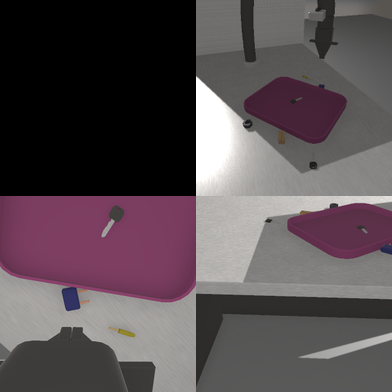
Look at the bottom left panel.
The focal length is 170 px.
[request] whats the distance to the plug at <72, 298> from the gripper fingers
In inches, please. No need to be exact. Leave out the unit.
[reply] 5
